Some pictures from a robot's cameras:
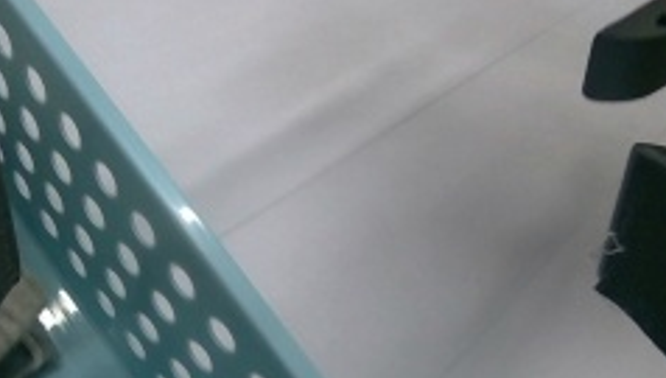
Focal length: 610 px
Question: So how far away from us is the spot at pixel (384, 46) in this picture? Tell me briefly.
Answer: It's 31.5 cm away.

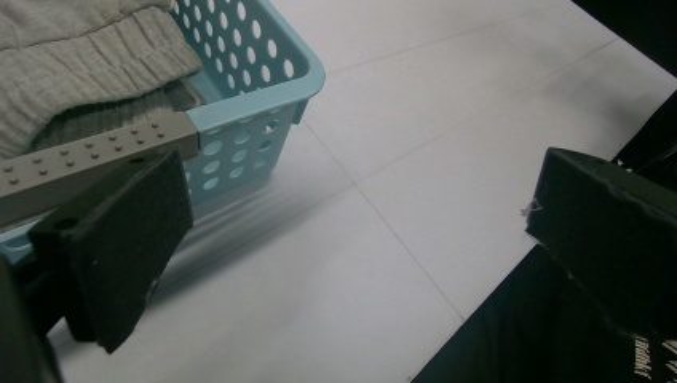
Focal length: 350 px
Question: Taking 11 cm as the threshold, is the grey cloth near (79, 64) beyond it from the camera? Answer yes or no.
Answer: Yes.

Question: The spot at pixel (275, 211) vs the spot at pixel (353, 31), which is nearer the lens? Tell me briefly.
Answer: The spot at pixel (275, 211) is closer.

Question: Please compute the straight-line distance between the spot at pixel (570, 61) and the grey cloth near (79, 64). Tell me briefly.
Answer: Roughly 50.3 cm in a straight line.

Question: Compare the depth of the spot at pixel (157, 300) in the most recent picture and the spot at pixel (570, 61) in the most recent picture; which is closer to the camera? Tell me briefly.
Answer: The spot at pixel (157, 300) in the most recent picture, by the look of it.

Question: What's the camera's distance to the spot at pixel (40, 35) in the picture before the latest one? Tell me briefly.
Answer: Somewhere near 13.1 cm.

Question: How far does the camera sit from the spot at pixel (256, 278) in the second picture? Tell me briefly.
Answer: The depth is 17.9 cm.

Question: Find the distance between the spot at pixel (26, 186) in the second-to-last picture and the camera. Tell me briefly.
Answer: I'd estimate 17.1 cm.

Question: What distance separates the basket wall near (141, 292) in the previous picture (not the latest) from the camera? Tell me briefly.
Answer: Somewhere near 14.8 cm.

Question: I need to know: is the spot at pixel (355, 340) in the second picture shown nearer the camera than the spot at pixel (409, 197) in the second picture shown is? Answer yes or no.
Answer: Yes.

